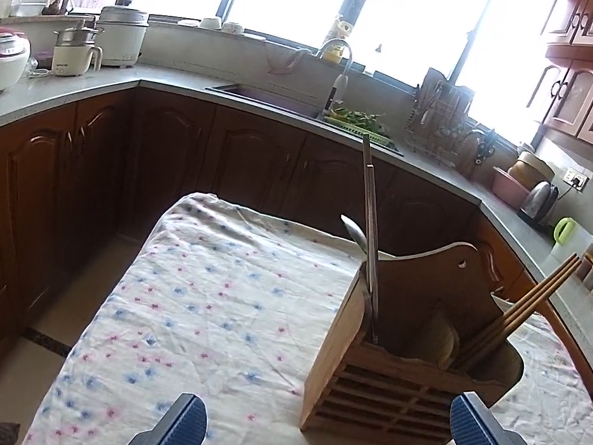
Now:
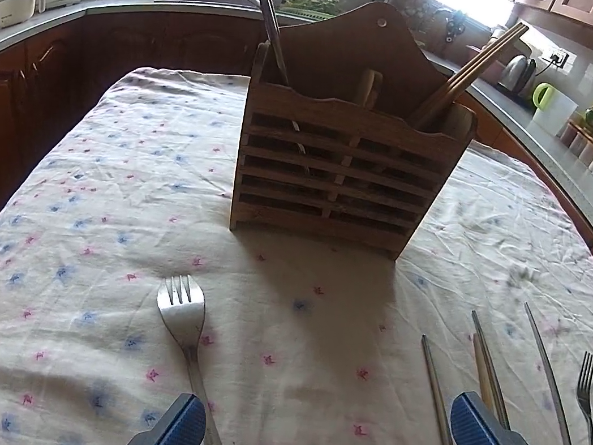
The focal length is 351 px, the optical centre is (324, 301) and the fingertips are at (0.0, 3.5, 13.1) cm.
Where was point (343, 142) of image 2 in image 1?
[414, 389]
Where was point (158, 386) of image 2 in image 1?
out of view
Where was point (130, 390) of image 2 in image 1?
out of view
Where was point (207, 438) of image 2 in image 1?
out of view
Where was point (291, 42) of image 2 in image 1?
[382, 282]
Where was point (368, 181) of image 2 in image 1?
[426, 412]
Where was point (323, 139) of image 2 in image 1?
[398, 386]
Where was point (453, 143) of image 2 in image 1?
[501, 388]
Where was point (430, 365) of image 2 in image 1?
out of view
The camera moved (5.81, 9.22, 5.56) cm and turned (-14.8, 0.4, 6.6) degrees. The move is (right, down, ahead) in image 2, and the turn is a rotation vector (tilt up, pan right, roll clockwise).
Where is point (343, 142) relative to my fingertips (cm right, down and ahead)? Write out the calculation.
Same point in image 1: (414, 389)
Lens distortion: too large to triangulate
Estimated depth: about 20.5 cm
Right of the camera: about 1.2 cm
Down from the camera: about -10.0 cm
From the fingertips = (right, down, depth) - fingertips = (1.2, -10.0, 20.5) - (0.0, 3.5, 13.1) = (1.2, -13.5, 7.4) cm
Is that point where the fingertips would close? no
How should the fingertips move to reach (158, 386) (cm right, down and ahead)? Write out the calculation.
Same point in image 1: out of view, so can't triangulate
Estimated depth: about 16.8 cm
Right of the camera: about -8.8 cm
Down from the camera: about 4.5 cm
From the fingertips = (right, down, depth) - fingertips = (-8.8, 4.5, 16.8) - (0.0, 3.5, 13.1) = (-8.8, 1.0, 3.7) cm
Is that point where the fingertips would close? no
